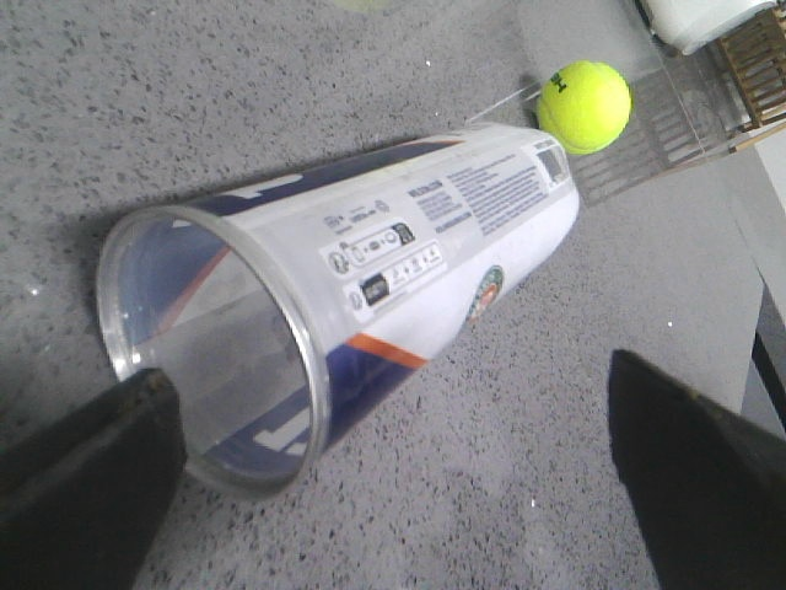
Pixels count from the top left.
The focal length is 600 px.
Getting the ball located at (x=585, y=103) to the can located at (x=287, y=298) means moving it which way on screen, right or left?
left

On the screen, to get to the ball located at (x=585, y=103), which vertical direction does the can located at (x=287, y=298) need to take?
up

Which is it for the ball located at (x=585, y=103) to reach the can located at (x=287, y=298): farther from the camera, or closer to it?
closer

